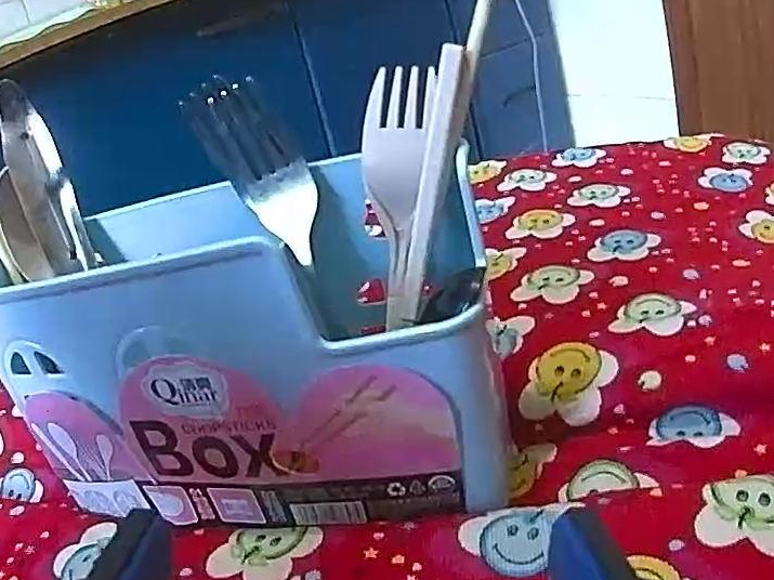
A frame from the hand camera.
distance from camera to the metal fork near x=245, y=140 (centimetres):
21.9
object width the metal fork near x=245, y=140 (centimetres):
2.6
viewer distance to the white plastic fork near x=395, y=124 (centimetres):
21.4
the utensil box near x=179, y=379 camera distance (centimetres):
20.4
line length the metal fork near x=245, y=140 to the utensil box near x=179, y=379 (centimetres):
8.5
